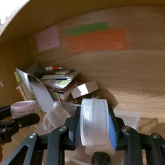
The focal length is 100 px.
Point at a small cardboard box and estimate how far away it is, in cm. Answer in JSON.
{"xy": [85, 89], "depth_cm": 30.4}
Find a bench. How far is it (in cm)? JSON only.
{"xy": [158, 124], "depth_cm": 24.8}
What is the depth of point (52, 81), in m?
0.323
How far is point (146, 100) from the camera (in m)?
0.309
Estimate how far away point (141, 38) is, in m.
0.224
